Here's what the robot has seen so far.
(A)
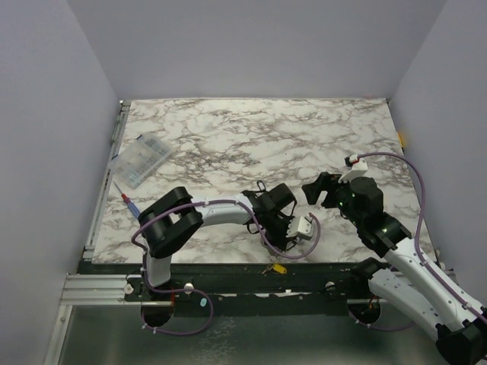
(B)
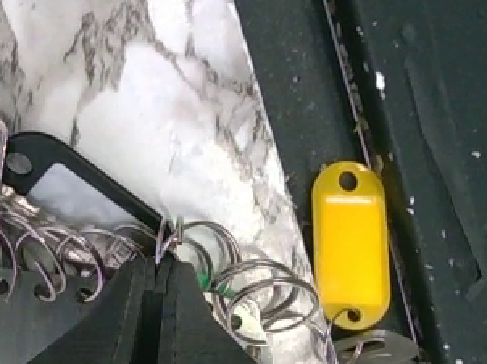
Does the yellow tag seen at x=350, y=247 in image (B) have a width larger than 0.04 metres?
nope

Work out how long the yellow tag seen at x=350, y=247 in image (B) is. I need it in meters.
0.049 metres

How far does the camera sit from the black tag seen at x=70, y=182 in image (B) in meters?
0.155 metres

